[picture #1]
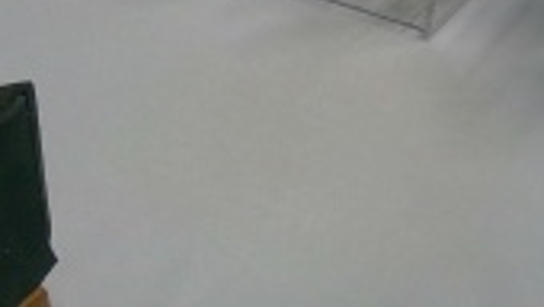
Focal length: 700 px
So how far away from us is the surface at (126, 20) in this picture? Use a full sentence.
Seen from the camera, the surface at (126, 20) lies at a depth of 13.8 inches.

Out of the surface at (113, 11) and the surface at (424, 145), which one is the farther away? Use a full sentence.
Depth comparison of the surface at (113, 11) and the surface at (424, 145): the farther is the surface at (113, 11).

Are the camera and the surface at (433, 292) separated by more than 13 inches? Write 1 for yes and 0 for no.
0

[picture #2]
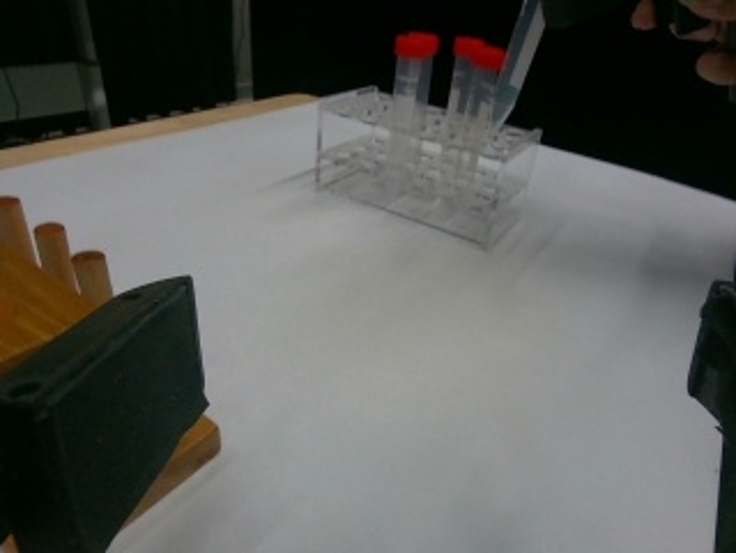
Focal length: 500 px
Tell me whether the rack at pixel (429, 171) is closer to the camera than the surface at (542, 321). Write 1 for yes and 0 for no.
0

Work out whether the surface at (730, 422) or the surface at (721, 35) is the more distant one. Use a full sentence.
Ranking the surface at (730, 422) and the surface at (721, 35) by depth, the farther comes out as the surface at (721, 35).

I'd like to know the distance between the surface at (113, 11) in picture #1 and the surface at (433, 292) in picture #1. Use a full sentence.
The 3D distance between the surface at (113, 11) in picture #1 and the surface at (433, 292) in picture #1 comes to 8.8 inches.

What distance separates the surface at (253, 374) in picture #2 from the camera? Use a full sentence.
The camera's distance to the surface at (253, 374) in picture #2 comes out to 9.3 inches.

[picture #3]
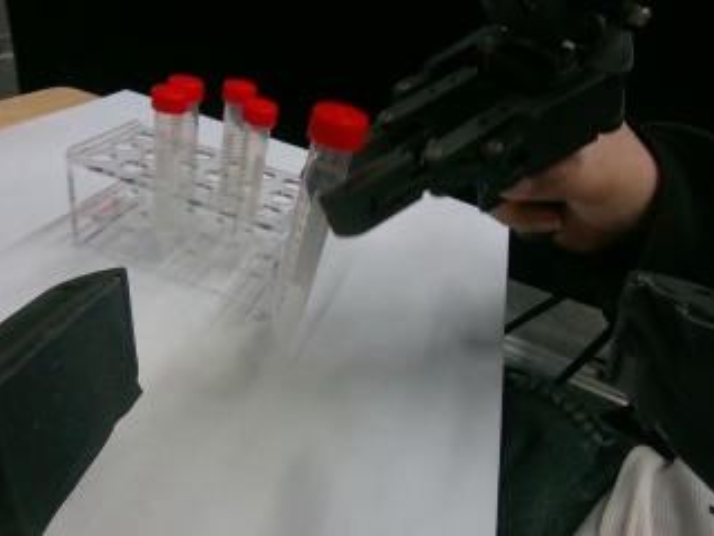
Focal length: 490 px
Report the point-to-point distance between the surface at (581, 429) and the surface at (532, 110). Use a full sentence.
A straight line from the surface at (581, 429) to the surface at (532, 110) would be 9.7 inches long.

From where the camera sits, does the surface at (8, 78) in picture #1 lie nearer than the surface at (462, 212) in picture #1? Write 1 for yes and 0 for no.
0

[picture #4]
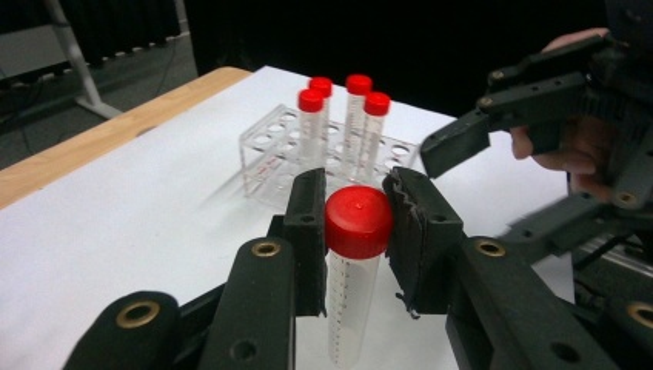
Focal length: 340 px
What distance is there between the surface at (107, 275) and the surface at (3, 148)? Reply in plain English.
Straight-line distance, the surface at (107, 275) to the surface at (3, 148): 62.4 inches.

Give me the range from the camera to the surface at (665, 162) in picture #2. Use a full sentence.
The camera is separated from the surface at (665, 162) in picture #2 by 31.0 inches.

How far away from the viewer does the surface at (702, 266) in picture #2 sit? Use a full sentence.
The surface at (702, 266) in picture #2 appears at a camera distance of 14.2 inches.

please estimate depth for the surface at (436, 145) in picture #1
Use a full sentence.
The camera sees the surface at (436, 145) in picture #1 at a depth of 10.9 inches.

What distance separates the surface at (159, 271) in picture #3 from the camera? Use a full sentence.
From where the picture was taken, the surface at (159, 271) in picture #3 is about 13.3 inches away.

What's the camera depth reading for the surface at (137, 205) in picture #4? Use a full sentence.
The range from the camera to the surface at (137, 205) in picture #4 is 13.1 inches.

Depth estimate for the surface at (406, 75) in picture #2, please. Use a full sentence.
Seen from the camera, the surface at (406, 75) in picture #2 lies at a depth of 13.5 inches.

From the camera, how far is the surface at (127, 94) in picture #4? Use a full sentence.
The camera depth at the surface at (127, 94) in picture #4 is 68.7 inches.

